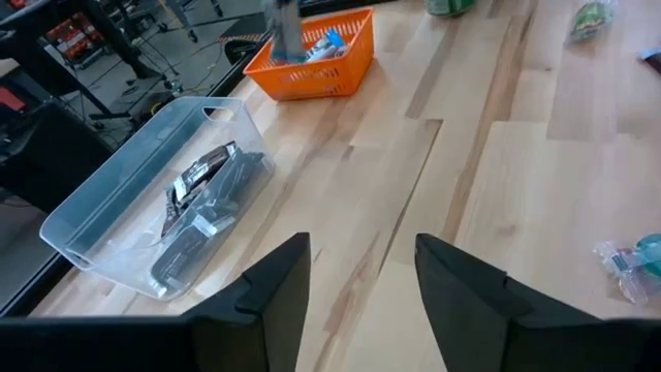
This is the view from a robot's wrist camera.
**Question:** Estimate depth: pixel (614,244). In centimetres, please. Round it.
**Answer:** about 20 cm

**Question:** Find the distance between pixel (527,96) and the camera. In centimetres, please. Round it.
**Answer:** about 30 cm

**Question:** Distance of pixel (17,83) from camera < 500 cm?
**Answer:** yes

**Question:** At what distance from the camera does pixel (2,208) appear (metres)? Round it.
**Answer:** about 2.77 m

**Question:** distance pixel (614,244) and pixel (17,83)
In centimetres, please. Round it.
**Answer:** about 325 cm

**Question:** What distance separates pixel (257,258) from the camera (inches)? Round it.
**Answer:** about 12 in

